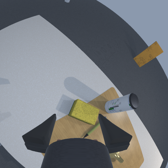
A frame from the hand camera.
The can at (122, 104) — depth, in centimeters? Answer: Close to 26.8 centimeters.
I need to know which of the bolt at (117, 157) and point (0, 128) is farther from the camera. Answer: I'd go with the bolt at (117, 157).
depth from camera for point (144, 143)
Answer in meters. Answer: The depth is 0.393 meters.
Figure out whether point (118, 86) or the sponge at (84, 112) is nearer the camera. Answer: The nearer one is the sponge at (84, 112).
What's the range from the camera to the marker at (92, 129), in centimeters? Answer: Close to 29.2 centimeters.
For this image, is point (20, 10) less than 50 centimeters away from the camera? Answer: No
